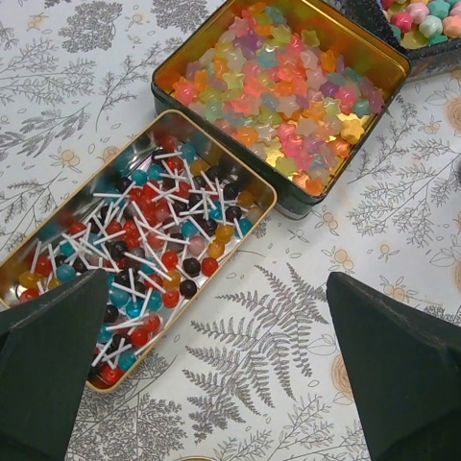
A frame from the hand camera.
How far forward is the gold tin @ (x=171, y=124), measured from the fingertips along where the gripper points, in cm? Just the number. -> 18.8
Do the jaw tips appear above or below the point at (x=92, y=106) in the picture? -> below
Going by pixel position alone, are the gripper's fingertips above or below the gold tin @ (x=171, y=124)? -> below
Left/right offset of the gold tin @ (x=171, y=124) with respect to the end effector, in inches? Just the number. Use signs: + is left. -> 1.6
